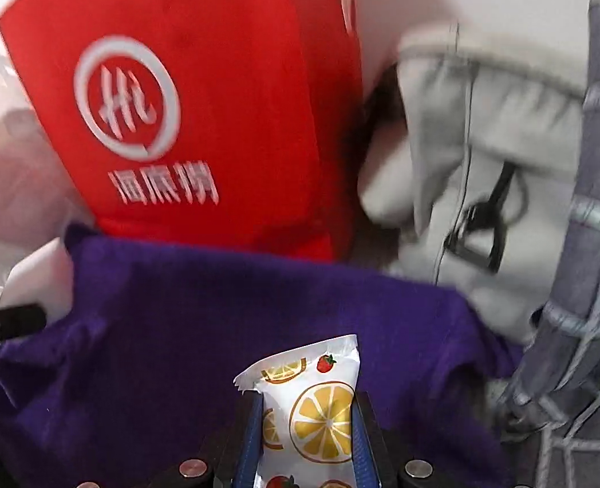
From the camera's point of view, which is nearer: point <410, 263> or point <185, 303>?

point <410, 263>

Does the gap between the lens and point <382, 330> exceed 10 in?

no

Of point <498, 377> and point <25, 349>, which sits deeper in the scene?

point <25, 349>

Distance of point <495, 263> from the lens?

6.7 in

